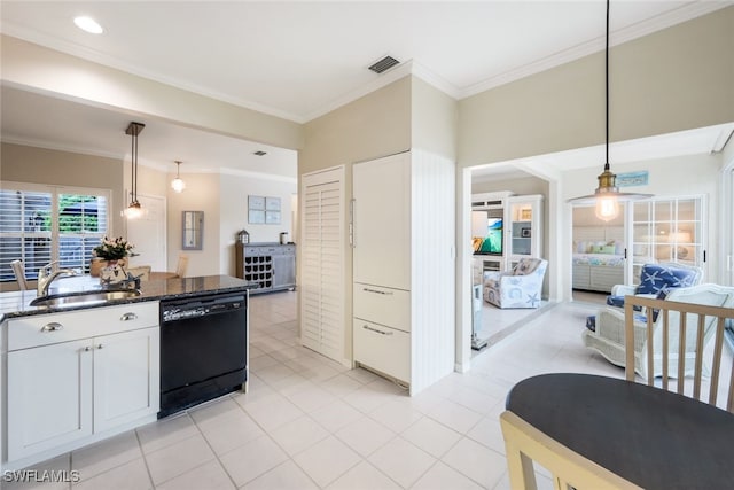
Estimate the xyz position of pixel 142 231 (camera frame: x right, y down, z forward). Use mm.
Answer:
(-4172, -256, 5730)

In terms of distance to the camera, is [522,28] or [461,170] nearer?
[522,28]

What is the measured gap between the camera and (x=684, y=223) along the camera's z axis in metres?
4.96

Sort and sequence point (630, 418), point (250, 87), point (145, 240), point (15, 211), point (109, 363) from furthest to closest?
1. point (145, 240)
2. point (15, 211)
3. point (250, 87)
4. point (109, 363)
5. point (630, 418)

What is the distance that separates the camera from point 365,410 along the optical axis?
7.88ft

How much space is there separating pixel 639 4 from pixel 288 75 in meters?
2.46

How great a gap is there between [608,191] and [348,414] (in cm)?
229

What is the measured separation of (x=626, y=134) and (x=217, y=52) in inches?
119

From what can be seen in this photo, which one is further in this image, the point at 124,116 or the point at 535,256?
the point at 535,256

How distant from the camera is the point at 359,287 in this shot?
9.91 ft

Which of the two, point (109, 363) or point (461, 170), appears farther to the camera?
point (461, 170)

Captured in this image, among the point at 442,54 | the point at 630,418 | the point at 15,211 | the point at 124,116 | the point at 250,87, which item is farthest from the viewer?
the point at 15,211

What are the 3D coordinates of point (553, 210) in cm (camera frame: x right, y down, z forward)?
(365, -67, 603)

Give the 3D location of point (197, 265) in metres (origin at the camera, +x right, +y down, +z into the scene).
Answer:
(-3.48, 0.42, 6.34)

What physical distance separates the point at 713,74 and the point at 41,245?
7580 millimetres

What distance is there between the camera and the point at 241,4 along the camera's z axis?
1.86m

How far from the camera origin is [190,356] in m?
2.32

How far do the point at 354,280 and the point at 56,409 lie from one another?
86.8 inches

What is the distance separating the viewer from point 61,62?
225cm

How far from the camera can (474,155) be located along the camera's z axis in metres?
2.88

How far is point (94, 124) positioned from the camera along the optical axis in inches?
151

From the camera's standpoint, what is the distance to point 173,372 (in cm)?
225

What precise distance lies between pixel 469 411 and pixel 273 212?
6042 mm
